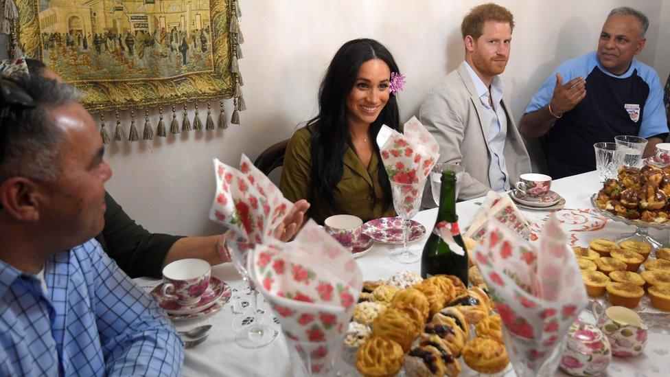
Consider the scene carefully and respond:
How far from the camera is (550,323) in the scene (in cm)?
70

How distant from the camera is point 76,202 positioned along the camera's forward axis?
83cm

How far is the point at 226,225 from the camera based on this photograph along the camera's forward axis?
998 mm

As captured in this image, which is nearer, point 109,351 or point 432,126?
point 109,351

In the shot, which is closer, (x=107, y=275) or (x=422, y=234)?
(x=107, y=275)

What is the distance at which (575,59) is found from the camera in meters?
3.08

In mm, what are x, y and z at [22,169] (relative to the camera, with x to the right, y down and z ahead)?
(-433, -26, 760)

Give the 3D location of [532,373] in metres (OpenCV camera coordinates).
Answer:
(0.28, 0.26, 0.78)

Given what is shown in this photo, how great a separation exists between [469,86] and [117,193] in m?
1.62

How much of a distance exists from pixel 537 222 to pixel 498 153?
110cm

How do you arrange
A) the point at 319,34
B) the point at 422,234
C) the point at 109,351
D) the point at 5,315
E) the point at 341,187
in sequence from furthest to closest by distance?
the point at 319,34 > the point at 341,187 > the point at 422,234 > the point at 109,351 > the point at 5,315

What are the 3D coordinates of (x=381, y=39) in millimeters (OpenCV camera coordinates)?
(222, -712, 2617)

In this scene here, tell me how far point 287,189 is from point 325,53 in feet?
2.41

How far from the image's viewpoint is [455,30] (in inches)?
113

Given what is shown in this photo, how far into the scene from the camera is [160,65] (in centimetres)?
204

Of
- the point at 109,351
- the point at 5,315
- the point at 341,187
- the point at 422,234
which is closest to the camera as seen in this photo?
the point at 5,315

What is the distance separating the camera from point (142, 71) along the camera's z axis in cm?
202

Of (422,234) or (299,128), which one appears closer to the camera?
(422,234)

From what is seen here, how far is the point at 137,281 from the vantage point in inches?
51.5

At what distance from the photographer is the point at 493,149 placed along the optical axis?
2.64 metres

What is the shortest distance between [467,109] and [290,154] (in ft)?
3.07

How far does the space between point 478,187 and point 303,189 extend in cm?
74

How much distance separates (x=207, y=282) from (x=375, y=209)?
1.04m
